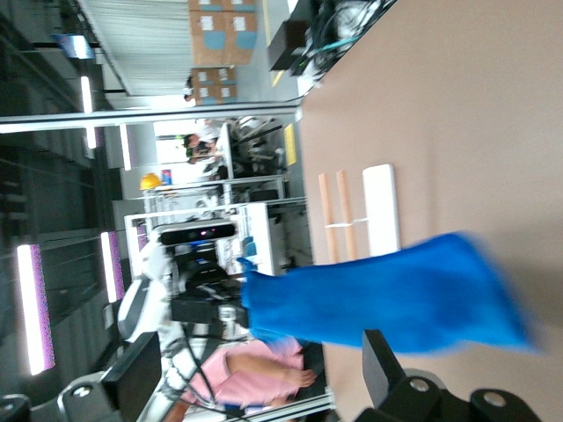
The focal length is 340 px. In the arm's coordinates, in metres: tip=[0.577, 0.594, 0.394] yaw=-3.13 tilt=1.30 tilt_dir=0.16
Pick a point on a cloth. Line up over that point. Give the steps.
Cloth: at (433, 294)
Going straight down, the gripper lands: right of the picture
Offset right in the picture ≈ -0.121 m
Offset up in the picture ≈ -0.074 m
Picture right, in the arm's axes = (cos(yaw), sin(yaw)) = (cos(-3.13), sin(-3.13)) = (-1.000, -0.012)
Picture up, in the arm's axes = (-sin(yaw), cos(yaw)) = (0.012, -1.000)
Move = offset right · picture right + offset up · picture up = -0.121 · (-1.000, -0.012) + (-0.074) · (0.012, -1.000) = (0.120, 0.075) m
Target = tip + move = (0.577, 0.594) + (0.120, 0.075) = (0.697, 0.669) m
Distance to move = √(0.120² + 0.075²) = 0.142 m
Lined up to begin with (within 0.02 m)? 0.142 ≥ 0.02, so no
